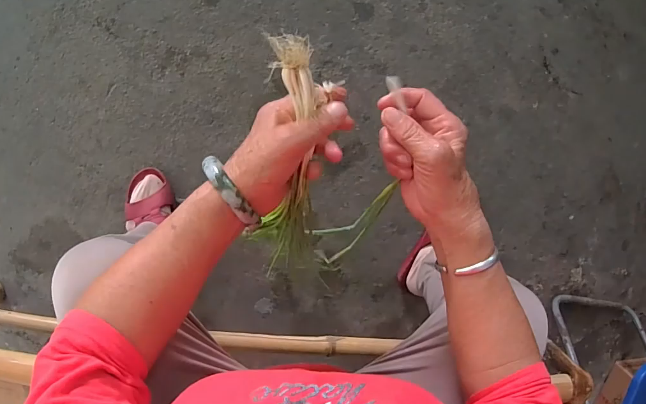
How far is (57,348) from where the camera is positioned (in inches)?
9.32

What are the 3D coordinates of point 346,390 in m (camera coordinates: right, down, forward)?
(0.020, 0.139, 0.270)

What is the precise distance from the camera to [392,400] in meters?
0.270

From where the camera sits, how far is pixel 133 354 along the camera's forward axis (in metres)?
0.268

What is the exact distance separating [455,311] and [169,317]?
25.6 cm

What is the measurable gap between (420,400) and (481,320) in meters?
0.094

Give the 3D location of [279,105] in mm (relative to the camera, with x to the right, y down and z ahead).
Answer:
(-35, -82, 327)

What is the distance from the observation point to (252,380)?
27.3 centimetres

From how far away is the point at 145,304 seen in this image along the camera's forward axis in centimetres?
27.6

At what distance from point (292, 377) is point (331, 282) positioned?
0.552 meters

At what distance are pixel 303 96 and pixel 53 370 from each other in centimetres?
29.0

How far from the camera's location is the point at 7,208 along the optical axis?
686mm

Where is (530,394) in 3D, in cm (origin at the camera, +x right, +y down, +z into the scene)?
(19.6, 16.3, 29.3)

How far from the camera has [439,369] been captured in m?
0.405

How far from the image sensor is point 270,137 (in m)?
0.293

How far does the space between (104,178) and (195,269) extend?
0.542 m

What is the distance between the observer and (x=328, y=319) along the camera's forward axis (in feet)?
2.757
